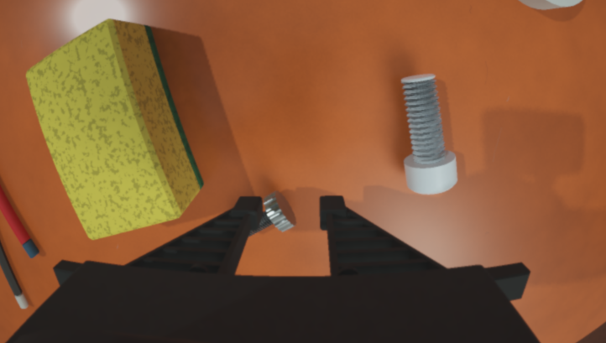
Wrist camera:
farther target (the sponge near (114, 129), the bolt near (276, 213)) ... the bolt
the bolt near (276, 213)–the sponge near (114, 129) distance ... 79 millimeters
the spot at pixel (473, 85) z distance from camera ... 145 millimeters
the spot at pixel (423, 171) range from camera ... 136 millimeters
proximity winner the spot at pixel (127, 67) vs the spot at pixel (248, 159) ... the spot at pixel (127, 67)
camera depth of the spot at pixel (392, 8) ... 134 millimeters
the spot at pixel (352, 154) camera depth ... 157 millimeters
